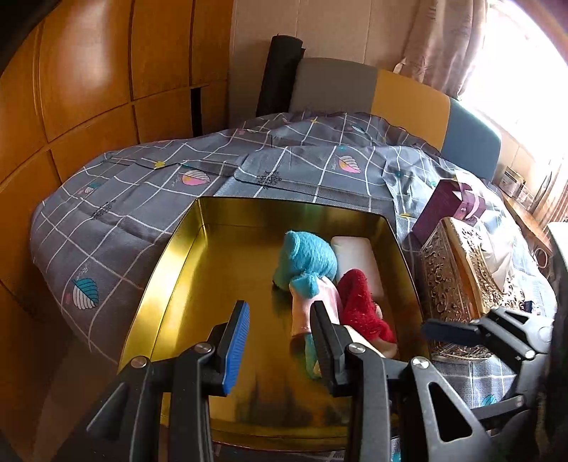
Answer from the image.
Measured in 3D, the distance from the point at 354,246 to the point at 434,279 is 0.119 metres.
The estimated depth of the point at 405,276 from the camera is 0.223 metres.
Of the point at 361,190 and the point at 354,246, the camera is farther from the point at 361,190.
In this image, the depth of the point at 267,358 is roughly 0.199 metres.
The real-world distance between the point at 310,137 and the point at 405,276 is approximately 0.526 metres.
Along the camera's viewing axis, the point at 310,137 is 0.598 metres out.
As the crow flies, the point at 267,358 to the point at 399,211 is 0.387 metres.
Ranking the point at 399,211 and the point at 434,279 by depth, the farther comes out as the point at 399,211.
